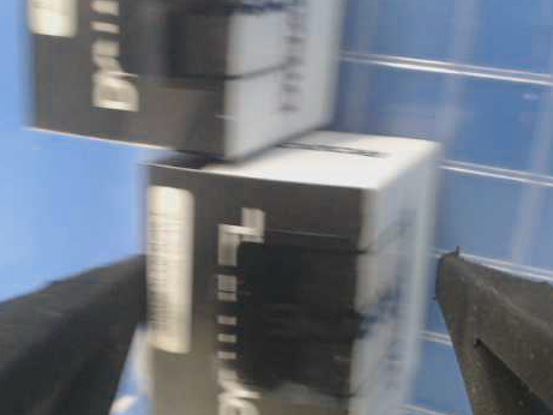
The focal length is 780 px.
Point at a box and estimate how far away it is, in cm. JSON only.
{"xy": [187, 54], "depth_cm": 14.3}
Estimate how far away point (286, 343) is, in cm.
14.6
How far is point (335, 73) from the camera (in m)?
0.183
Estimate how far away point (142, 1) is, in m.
0.143
